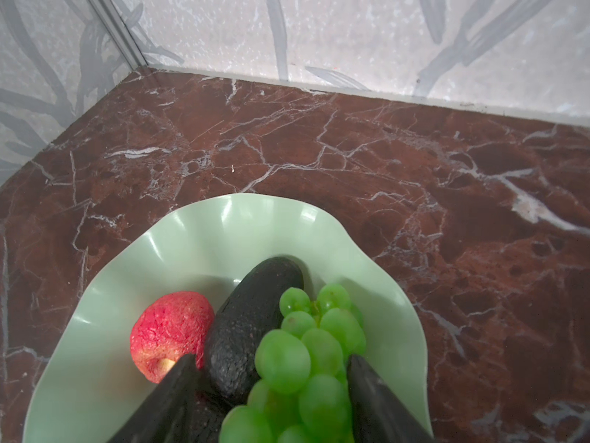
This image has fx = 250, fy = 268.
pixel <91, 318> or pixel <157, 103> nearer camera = pixel <91, 318>
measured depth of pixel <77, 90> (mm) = 475
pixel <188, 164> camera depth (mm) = 319
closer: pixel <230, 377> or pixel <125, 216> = pixel <230, 377>
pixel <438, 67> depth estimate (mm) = 306
